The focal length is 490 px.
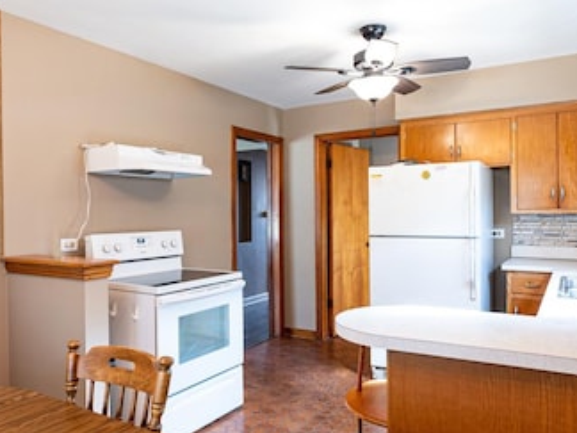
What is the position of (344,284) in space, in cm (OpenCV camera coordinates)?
(58, 69, 502)

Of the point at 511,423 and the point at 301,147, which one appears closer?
the point at 511,423

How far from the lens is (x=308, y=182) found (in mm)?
4850

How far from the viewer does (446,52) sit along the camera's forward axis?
336 cm

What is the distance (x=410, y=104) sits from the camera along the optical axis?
3997 millimetres

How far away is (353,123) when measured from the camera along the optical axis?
4.63 meters

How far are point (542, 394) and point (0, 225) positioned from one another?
2.65 metres

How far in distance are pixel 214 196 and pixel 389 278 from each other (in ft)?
5.17

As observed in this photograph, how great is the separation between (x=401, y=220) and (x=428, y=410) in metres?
2.28

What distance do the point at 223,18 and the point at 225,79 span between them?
1191 mm

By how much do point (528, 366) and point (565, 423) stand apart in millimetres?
185

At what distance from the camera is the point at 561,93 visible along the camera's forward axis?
3.48m

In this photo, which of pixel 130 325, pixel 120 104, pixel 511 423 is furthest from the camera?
pixel 120 104

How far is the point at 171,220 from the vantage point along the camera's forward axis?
12.2ft

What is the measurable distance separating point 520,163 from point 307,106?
6.74 feet

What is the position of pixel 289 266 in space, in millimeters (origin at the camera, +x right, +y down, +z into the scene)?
(11, 502, 4922)

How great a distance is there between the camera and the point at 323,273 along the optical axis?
4776mm

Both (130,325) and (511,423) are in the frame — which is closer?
(511,423)

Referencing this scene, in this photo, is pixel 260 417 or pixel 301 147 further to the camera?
pixel 301 147

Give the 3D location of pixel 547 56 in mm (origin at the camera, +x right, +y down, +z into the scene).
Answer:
(1842, -1137, 3488)

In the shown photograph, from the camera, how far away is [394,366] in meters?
1.50

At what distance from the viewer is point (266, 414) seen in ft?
10.1

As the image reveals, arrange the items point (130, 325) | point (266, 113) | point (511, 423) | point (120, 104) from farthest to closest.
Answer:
point (266, 113)
point (120, 104)
point (130, 325)
point (511, 423)
